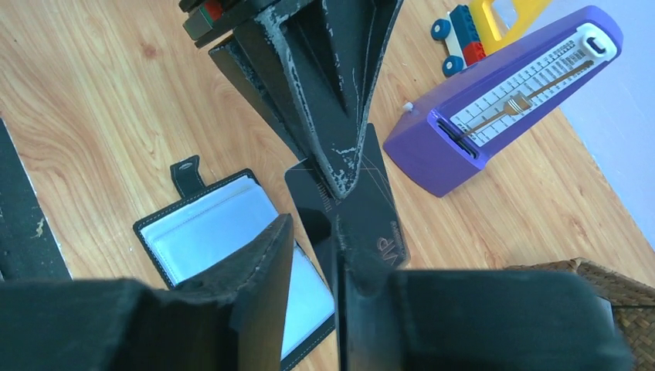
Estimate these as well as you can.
Estimate the real-world distance between the bench at [93, 117] and the wallet at [209, 224]. Answer in cm. No need to be exact.
~13 cm
Estimate the real-world distance between the spot at pixel [551, 228] and the black card at [375, 212]. Answer in cm. No need to be exact.
~41 cm
Estimate the real-world distance between the spot at pixel [506, 66] and the spot at pixel [581, 63]. Answer in cm. No need to be exact.
~5 cm
Estimate the real-world distance between the spot at pixel [267, 266] and the spot at pixel [554, 23]. Answer in cm. No need to be exact.
~30 cm
Estimate the real-world distance between the spot at pixel [490, 139] and the spot at pixel [585, 345]. Answer in cm. No need to be exact.
~32 cm
What's the camera's distance to the wallet at [209, 224]? Answer in cm. No need to be exact.
~26 cm
